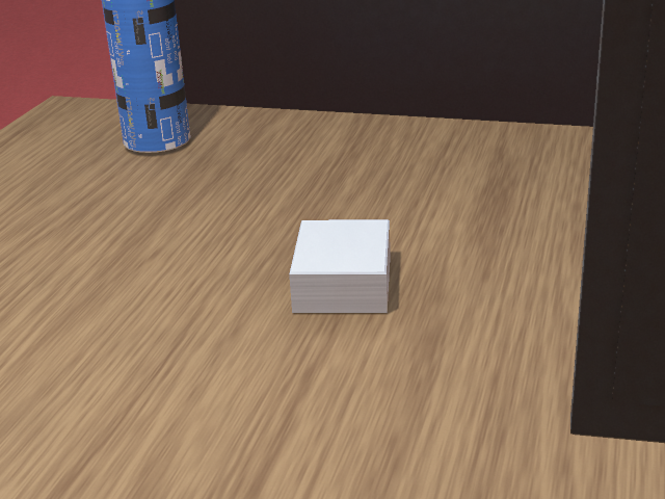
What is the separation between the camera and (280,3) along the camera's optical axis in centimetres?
104.1

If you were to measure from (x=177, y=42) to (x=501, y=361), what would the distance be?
1.259ft

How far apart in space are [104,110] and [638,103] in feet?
2.41

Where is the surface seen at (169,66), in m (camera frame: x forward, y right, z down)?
(0.764, -0.122, -0.138)

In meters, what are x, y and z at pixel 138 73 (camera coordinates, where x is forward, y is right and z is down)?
(0.756, -0.144, -0.131)

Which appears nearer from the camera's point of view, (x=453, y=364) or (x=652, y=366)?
(x=652, y=366)

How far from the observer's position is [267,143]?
2.630 ft

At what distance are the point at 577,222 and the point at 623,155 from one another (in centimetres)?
45.4

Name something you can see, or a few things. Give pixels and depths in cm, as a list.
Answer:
- block (341,266): 56.4 cm

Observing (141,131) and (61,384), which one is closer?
(61,384)

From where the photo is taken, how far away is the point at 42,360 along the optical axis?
1.784ft

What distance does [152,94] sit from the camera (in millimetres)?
765

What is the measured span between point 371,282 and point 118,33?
1.024 feet

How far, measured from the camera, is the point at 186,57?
43.28 inches

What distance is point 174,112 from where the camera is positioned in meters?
0.78

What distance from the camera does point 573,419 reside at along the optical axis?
247 millimetres

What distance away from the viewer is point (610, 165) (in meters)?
0.21

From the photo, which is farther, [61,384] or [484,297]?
[484,297]
